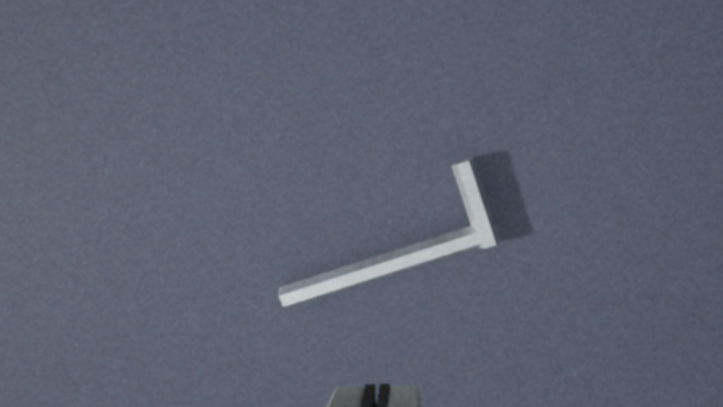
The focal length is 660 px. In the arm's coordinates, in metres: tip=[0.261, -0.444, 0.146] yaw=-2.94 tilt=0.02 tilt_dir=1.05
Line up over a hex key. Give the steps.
Hex key: pixel (411, 254)
Going straight down, the gripper lands at: (404, 261)
Error right in the picture ≈ 0.001 m
Error up in the picture ≈ 0.002 m
Picture right, in the arm's axes = (cos(yaw), sin(yaw)) = (cos(-2.94), sin(-2.94)) = (-0.980, -0.200)
Picture up, in the arm's axes = (-sin(yaw), cos(yaw)) = (0.200, -0.980)
Move = error right · picture right + error up · picture up = 0.001 · (-0.980, -0.200) + 0.002 · (0.200, -0.980) = (-0.001, -0.002) m
Goal = tip + move = (0.261, -0.444) + (-0.001, -0.002) = (0.260, -0.446) m
Length of the move = √((-0.001)² + (-0.002)²) = 0.002 m
Lined up to begin with (within 0.02 m)? 0.002 < 0.02, so yes
